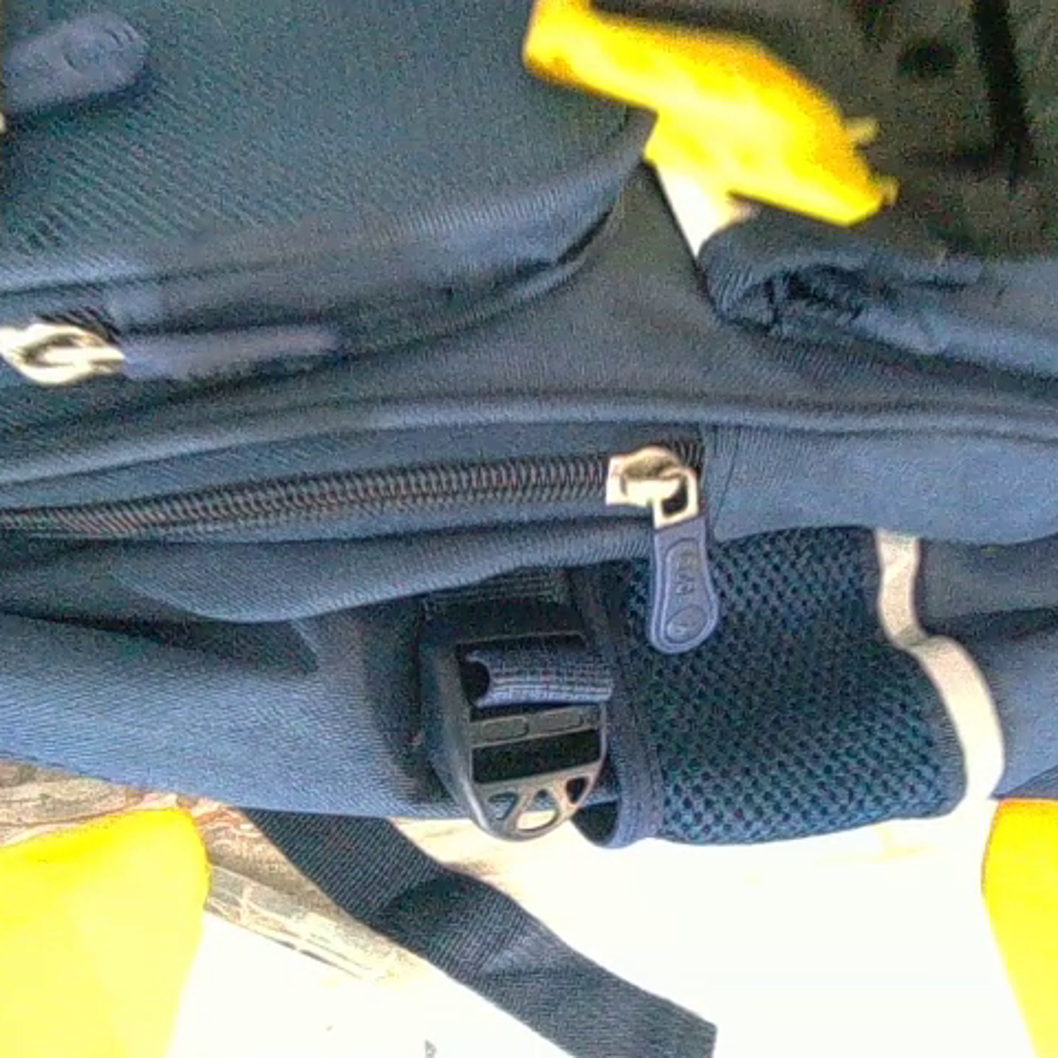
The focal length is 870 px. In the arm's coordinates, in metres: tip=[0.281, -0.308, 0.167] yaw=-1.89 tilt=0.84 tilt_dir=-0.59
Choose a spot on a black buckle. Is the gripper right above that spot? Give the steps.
Black buckle: at (519, 746)
Where the gripper would land: (434, 853)
Offset right in the image ≈ 0.003 m
Offset up in the image ≈ 0.018 m
Image right, in the arm's axes = (cos(yaw), sin(yaw)) = (cos(-1.89), sin(-1.89)) = (-0.314, -0.949)
Image up, in the arm's axes = (-sin(yaw), cos(yaw)) = (0.949, -0.314)
Move = offset right × image right + offset up × image up = 0.003 × (-0.314, -0.949) + 0.018 × (0.949, -0.314) = (0.016, -0.008) m
New position = tip + move = (0.281, -0.308) + (0.016, -0.008) = (0.297, -0.316) m
Length of the move = √(0.016² + (-0.008)²) = 0.018 m
Lined up (within 0.02 m)? 0.018 < 0.02, so yes
